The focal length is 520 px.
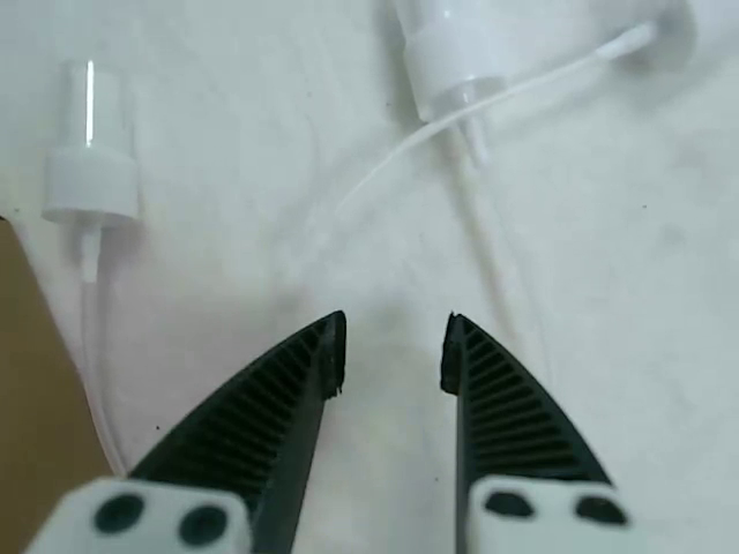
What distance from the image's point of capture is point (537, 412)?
0.320 ft

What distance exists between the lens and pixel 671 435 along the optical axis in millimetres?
141

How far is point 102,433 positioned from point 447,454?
0.10m

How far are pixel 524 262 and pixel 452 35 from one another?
0.06 meters

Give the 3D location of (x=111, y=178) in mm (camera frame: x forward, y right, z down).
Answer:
(139, -72, -26)

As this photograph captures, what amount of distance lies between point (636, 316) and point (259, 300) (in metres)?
0.11

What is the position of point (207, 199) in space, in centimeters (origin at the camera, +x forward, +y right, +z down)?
(15.5, -5.2, -2.3)

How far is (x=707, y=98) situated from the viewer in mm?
144

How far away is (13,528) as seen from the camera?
0.11m

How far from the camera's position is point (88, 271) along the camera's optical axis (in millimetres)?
148

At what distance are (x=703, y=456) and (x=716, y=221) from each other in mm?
64

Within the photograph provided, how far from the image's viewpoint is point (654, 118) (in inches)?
5.71

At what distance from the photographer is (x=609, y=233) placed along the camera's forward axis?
14.5 centimetres

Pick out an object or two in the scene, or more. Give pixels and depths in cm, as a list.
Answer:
- spray tops (91,173): 13.6 cm

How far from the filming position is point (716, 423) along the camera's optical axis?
14.0 cm
